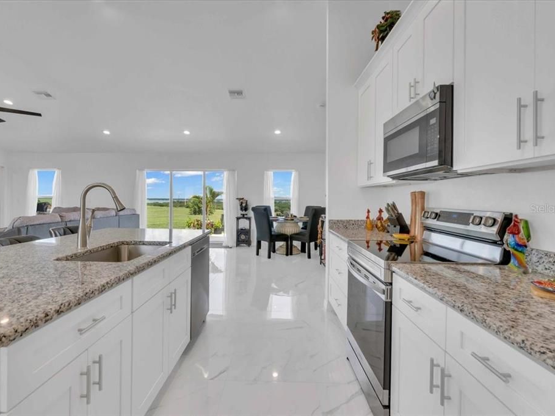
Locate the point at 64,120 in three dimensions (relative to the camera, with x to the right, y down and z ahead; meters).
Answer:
(-4.28, -1.76, 5.61)

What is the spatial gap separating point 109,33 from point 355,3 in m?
2.78

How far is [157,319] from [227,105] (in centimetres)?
430

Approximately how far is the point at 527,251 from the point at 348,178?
170 centimetres

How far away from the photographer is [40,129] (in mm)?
6042

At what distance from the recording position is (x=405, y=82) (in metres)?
1.93

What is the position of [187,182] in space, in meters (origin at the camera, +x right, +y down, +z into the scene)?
(-2.40, -0.69, 7.51)

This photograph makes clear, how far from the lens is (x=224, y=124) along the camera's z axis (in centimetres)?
571

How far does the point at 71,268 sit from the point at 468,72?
192 centimetres

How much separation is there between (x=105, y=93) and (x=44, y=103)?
4.26 feet

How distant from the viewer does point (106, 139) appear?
21.3 ft

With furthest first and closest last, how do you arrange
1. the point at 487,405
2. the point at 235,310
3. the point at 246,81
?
the point at 246,81 → the point at 235,310 → the point at 487,405

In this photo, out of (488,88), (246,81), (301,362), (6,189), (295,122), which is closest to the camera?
(488,88)

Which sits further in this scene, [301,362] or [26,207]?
[26,207]

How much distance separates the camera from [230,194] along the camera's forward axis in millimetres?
7271

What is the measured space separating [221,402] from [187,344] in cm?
61

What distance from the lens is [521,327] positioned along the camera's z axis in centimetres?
70

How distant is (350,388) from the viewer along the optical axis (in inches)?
69.6

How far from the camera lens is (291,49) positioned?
3658 millimetres

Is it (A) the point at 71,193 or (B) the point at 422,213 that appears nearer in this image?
(B) the point at 422,213

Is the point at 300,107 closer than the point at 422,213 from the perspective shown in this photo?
No

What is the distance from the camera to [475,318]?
0.80 m

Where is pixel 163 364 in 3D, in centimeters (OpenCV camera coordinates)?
(-63, 86, 156)
